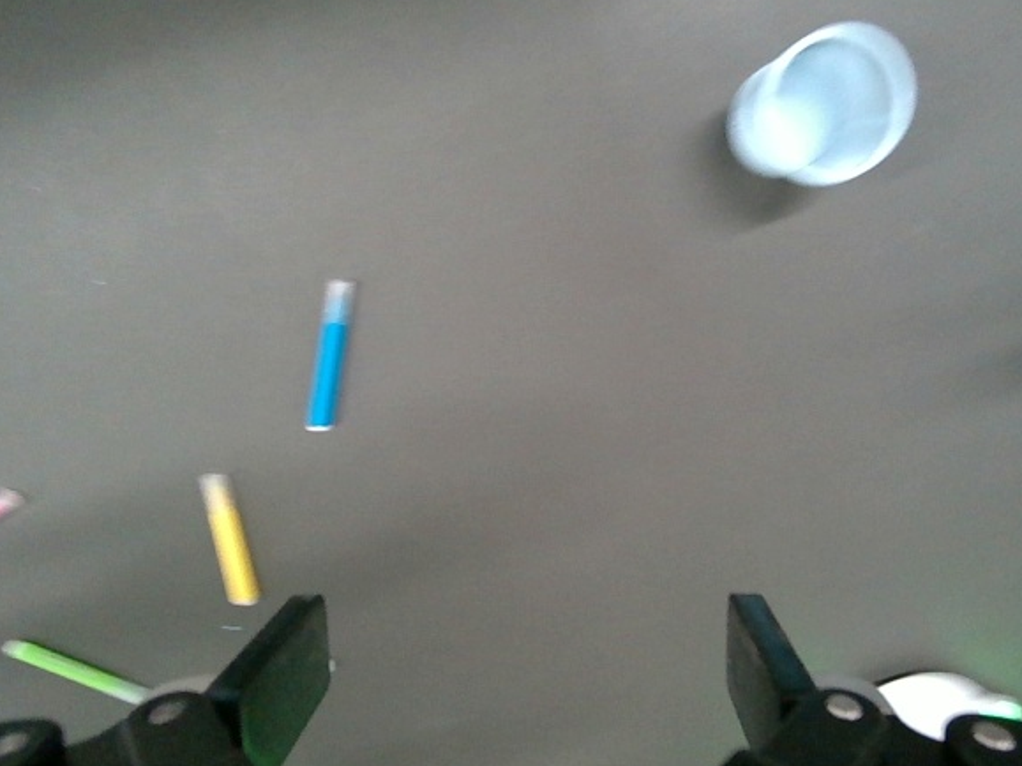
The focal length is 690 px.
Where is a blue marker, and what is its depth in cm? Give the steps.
Position in the image: (329, 355)
Endpoints: (319, 432), (343, 282)
Size in pixels = √((343 - 319)² + (432 - 282)²) = 152 px
Actual size ≈ 13.4 cm
Depth = focal length · actual size / size in pixels = 690 · 13.4 / 152 = 60.8 cm
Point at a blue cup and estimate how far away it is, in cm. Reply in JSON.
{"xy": [823, 105], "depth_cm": 49.7}
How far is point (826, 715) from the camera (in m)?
0.10
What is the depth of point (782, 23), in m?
0.49
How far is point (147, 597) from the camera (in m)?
0.65
